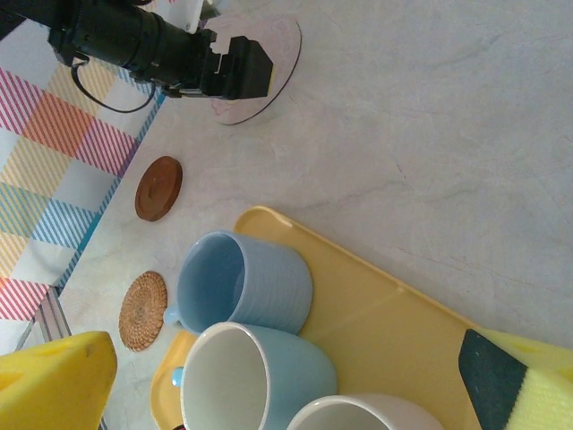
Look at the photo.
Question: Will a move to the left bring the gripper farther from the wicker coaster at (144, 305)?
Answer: no

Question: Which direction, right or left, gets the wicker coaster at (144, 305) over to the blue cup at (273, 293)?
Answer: right

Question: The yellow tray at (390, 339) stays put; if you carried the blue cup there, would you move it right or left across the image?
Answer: right

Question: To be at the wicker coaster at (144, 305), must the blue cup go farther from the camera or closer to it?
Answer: farther

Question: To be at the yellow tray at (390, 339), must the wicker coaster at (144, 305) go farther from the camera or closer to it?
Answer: closer

